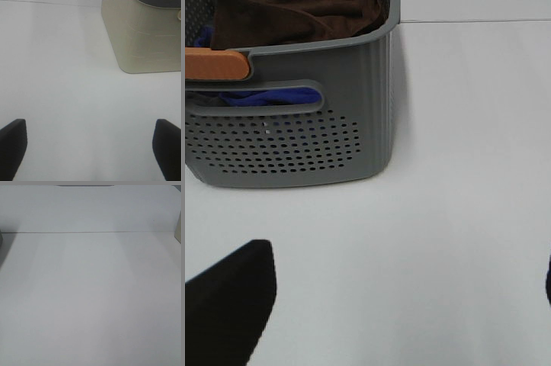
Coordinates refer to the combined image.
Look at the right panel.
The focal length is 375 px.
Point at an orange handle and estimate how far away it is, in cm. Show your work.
Position in the image: (206, 65)
Opposite edges: (208, 80), (209, 47)
Apparent span = √((209 − 208)² + (80 − 47)²) = 33 px
Real span ≈ 2.6 cm
Distance from the camera = focal length × real span / apparent span = 375 × 2.6 / 33 = 29.5 cm
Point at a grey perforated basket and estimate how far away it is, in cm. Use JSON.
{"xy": [283, 136], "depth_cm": 37.1}
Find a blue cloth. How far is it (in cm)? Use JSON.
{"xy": [267, 98], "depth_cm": 34.9}
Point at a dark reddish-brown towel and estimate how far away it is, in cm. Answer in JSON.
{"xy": [298, 16], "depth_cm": 44.7}
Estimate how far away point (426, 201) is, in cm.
43.7
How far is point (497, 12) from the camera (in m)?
0.727
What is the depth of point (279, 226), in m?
0.414
